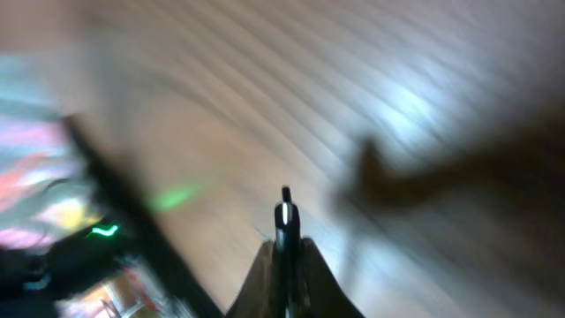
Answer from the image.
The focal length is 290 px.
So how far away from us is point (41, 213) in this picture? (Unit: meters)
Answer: 0.903 m
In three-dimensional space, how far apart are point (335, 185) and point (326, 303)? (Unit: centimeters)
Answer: 4.2 cm
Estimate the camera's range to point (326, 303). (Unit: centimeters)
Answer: 6.0 cm
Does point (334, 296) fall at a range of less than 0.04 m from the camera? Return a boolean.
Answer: false
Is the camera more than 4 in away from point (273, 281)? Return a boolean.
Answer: false
